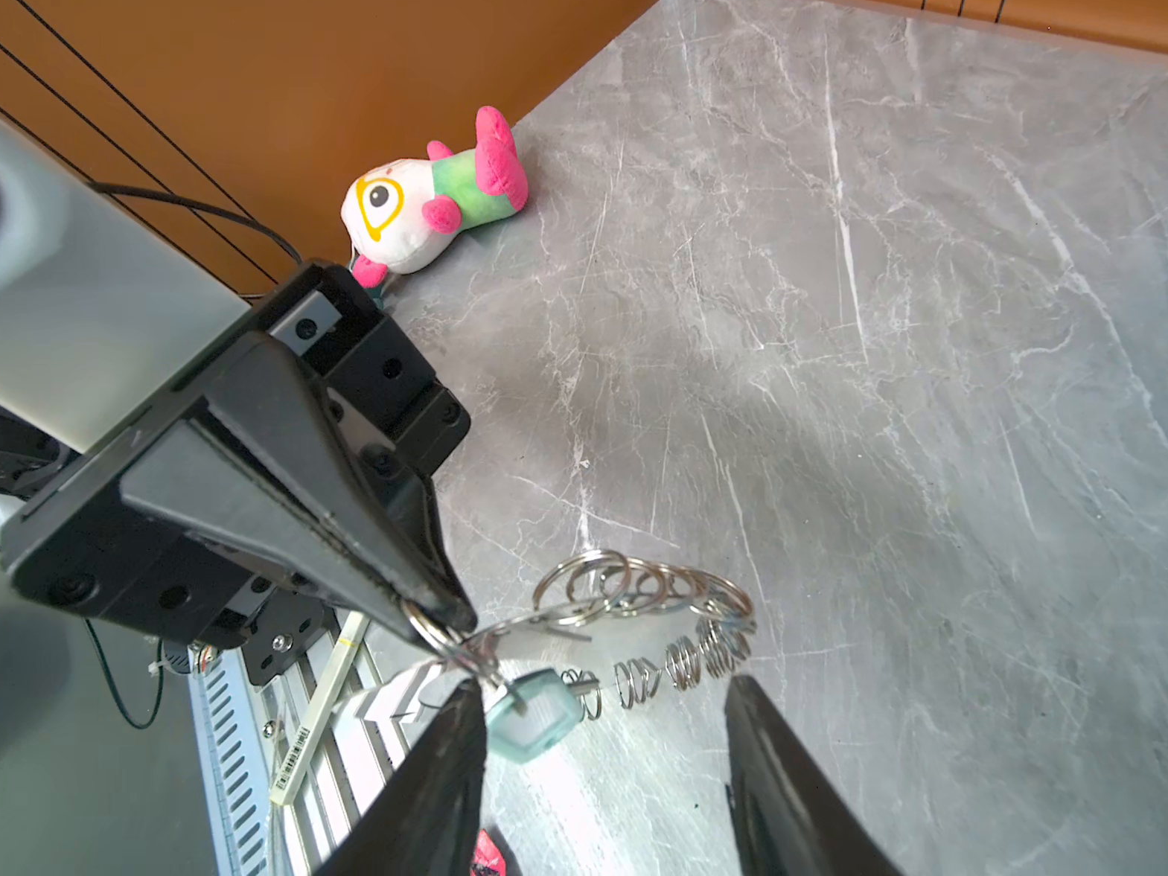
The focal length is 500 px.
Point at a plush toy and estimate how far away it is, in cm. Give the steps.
Location: (411, 201)
Edges: (352, 244), (516, 151)
Size in pixels = √((516 - 352)² + (244 - 151)²) = 189 px
Actual size ≈ 17.8 cm
Depth = focal length · actual size / size in pixels = 500 · 17.8 / 189 = 47.1 cm
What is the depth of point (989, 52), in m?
0.431
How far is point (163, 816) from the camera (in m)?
0.346
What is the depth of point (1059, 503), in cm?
27.0
